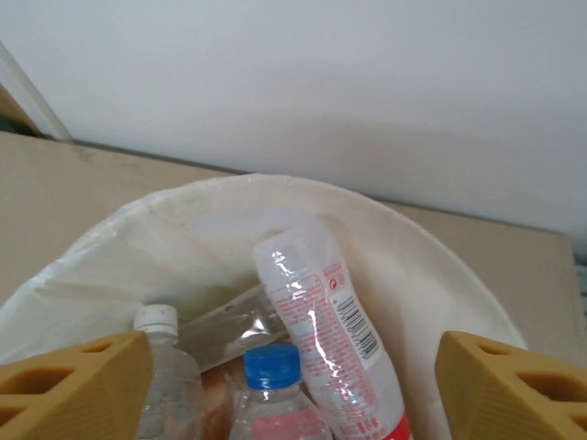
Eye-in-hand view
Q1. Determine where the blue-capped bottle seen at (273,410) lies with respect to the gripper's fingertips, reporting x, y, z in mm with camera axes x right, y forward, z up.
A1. (-10, 103, -72)

